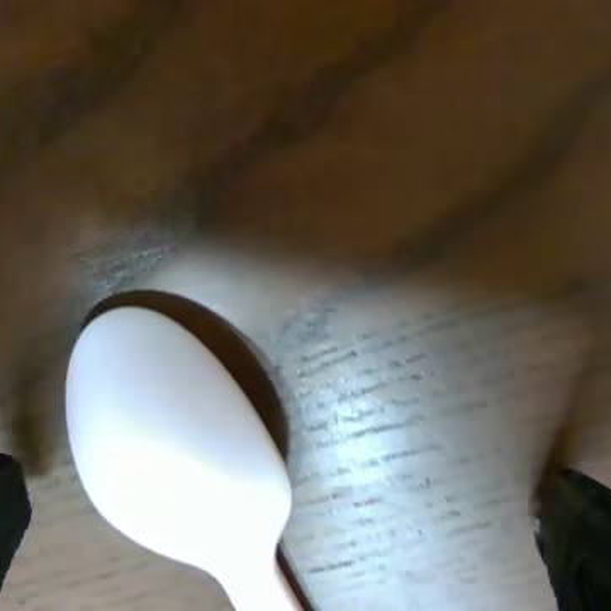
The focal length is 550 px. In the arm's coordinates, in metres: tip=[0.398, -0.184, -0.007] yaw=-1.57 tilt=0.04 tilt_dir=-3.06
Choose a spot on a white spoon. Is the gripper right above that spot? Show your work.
White spoon: pixel (179, 445)
Spot straight below the gripper: (277, 505)
Gap right in the image ≈ -0.016 m
Gap up in the image ≈ 0.015 m
Image right, in the arm's axes = (cos(yaw), sin(yaw)) = (cos(-1.57), sin(-1.57)) = (0.001, -1.000)
Image up, in the arm's axes = (-sin(yaw), cos(yaw)) = (1.000, 0.001)
Move = gap right * image right + gap up * image up = -0.016 * (0.001, -1.000) + 0.015 * (1.000, 0.001) = (0.015, 0.016) m
New position = tip + move = (0.398, -0.184) + (0.015, 0.016) = (0.413, -0.168) m
Distance to move = sqrt(0.015^2 + 0.016^2) = 0.022 m
Lined up (within 0.02 m)? 0.022 >= 0.02, so no
